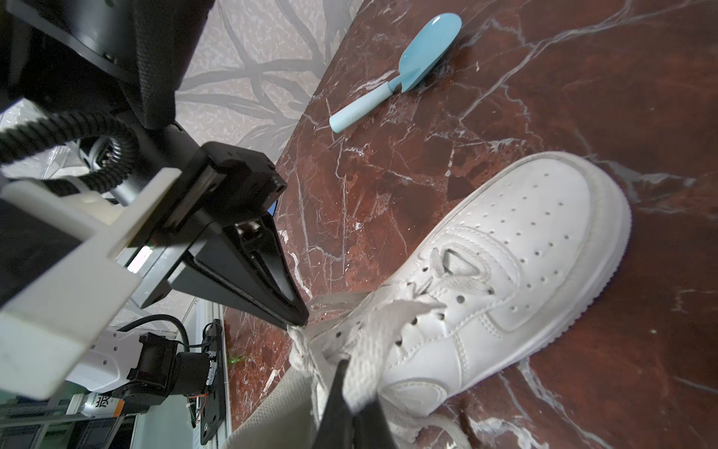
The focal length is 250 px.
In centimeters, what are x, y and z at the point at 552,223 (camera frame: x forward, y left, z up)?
(12.7, -10.2, 0.1)

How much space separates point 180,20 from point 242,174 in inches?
2.96

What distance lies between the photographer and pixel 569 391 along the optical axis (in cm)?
14.1

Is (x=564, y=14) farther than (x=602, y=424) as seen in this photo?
Yes

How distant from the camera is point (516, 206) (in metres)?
0.139

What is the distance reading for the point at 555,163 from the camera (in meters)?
0.139

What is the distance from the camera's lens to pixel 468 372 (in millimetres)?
136

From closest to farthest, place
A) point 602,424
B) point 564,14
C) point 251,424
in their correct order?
point 602,424 → point 251,424 → point 564,14

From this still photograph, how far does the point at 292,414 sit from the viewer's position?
18.6 cm

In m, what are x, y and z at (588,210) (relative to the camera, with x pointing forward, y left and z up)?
(0.124, -0.117, 0.007)

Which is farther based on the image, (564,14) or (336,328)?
(564,14)

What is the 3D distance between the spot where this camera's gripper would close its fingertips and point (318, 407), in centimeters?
5.8

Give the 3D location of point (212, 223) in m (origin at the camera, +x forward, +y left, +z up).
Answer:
(0.134, 0.073, 0.001)

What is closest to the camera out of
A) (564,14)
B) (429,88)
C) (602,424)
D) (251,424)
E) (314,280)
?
(602,424)

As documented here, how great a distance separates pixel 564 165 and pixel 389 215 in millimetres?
165

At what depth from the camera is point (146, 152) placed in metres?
0.138

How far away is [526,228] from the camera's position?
0.430 feet

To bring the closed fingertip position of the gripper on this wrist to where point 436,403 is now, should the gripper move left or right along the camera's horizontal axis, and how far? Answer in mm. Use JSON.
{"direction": "right", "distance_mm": 49}

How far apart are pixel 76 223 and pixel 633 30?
0.322 m

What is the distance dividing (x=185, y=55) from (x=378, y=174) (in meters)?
0.221

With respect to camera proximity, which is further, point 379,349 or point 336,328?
point 336,328

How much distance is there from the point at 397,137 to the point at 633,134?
0.667 feet

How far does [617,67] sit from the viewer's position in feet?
0.566

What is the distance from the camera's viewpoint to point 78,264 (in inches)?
3.01

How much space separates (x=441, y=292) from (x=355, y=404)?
79 millimetres

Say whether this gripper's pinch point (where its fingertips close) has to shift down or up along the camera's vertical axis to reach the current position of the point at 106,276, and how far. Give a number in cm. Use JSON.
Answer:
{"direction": "up", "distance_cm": 3.5}

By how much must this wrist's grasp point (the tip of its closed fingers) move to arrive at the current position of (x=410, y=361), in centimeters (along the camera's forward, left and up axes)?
(3.9, -3.3, -1.6)
